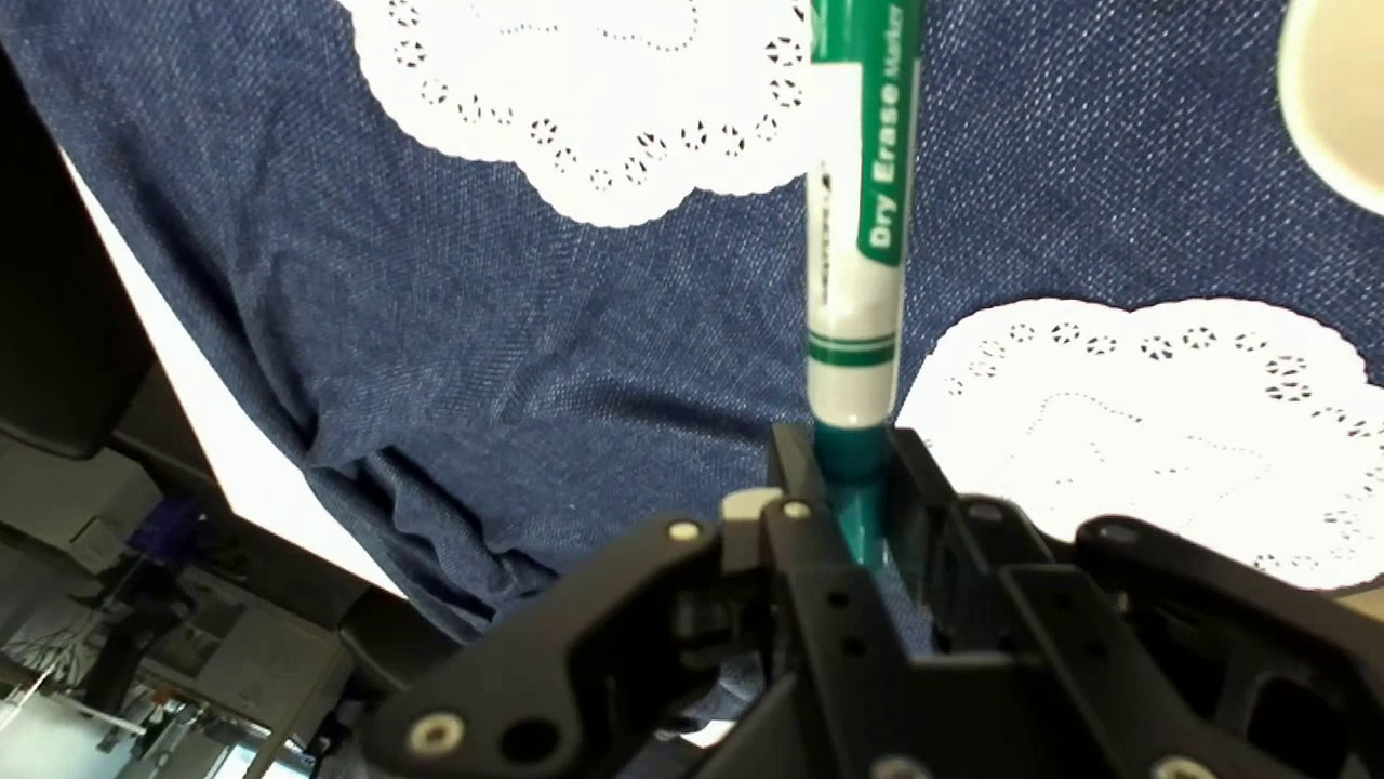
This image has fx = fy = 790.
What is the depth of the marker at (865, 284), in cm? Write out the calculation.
True size ≈ 1.8 cm
Endpoints: (805, 283), (903, 285)
Size in pixels = √((903 − 805)² + (285 − 283)²) = 98 px
Distance = focal length × true size ÷ size in pixels = 790 × 1.8 ÷ 98 = 14.5 cm
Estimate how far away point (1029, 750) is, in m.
0.08
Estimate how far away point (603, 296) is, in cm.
42.4
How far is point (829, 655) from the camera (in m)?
0.09
